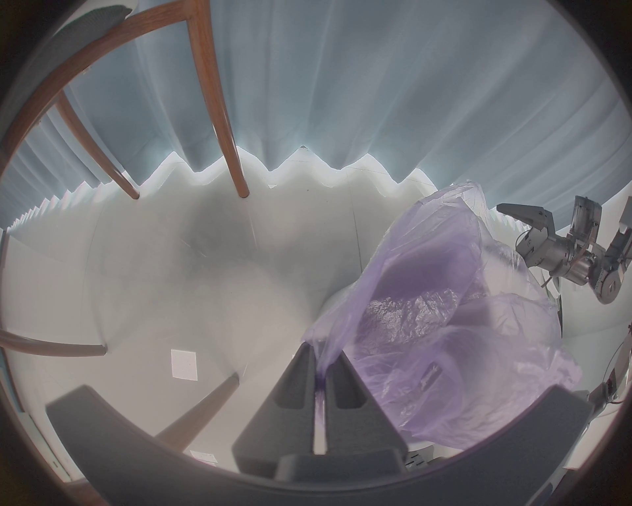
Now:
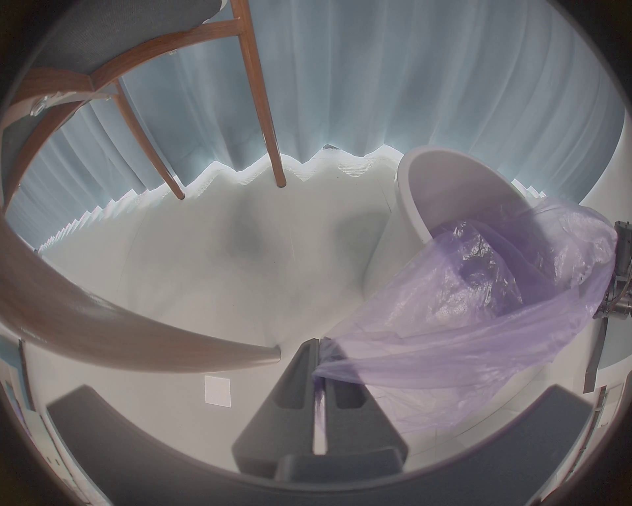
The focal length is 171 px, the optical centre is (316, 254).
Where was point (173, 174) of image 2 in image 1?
[123, 172]
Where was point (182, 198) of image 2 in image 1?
[136, 197]
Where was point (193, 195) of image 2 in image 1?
[148, 194]
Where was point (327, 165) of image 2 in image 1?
[299, 171]
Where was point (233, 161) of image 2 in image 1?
[190, 161]
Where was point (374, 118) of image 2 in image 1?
[361, 129]
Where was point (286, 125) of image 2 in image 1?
[254, 124]
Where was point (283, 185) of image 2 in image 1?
[246, 195]
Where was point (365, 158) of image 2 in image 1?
[342, 170]
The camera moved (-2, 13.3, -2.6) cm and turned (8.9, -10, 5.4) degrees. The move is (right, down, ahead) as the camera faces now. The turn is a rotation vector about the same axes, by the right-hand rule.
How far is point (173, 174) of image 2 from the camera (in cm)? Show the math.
In image 1: (123, 172)
Lens distortion: too large to triangulate
Estimated depth ≈ 42.5 cm
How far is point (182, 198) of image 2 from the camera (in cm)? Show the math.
In image 1: (136, 197)
Lens distortion: too large to triangulate
Estimated depth ≈ 48.3 cm
